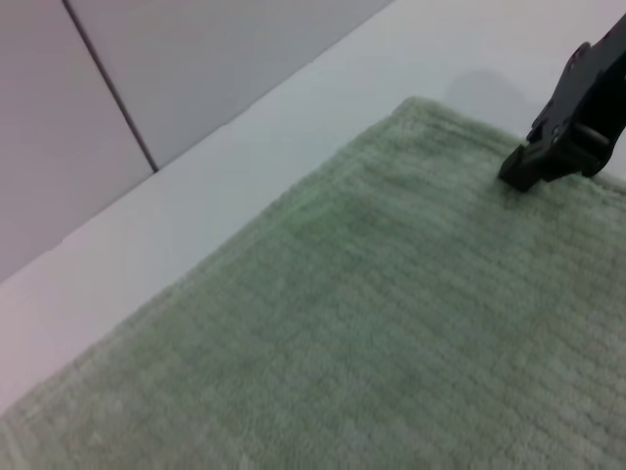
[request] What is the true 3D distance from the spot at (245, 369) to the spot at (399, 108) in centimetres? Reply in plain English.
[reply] Measured in 3D, the distance from the spot at (245, 369) to the spot at (399, 108) is 21.7 centimetres.
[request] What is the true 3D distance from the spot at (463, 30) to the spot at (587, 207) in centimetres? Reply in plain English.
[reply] Measured in 3D, the distance from the spot at (463, 30) to the spot at (587, 207) is 20.4 centimetres.
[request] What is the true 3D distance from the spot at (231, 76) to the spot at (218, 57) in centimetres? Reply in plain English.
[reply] Measured in 3D, the distance from the spot at (231, 76) to the spot at (218, 57) is 2.1 centimetres.
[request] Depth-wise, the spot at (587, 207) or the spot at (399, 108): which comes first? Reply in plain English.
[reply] Comparing the spot at (587, 207) and the spot at (399, 108), the smaller distance from the camera belongs to the spot at (587, 207).
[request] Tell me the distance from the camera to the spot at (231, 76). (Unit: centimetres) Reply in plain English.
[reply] The picture puts the spot at (231, 76) at a depth of 44.6 centimetres.
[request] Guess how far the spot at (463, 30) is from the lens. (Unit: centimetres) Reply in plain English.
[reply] Looking through the camera, the spot at (463, 30) is about 47.6 centimetres away.
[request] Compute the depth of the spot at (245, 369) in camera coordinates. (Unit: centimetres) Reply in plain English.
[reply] The spot at (245, 369) lies at roughly 31.4 centimetres from the camera.
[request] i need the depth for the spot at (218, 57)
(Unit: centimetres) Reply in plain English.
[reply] From the viewpoint of this photo, the spot at (218, 57) is 42.9 centimetres away.
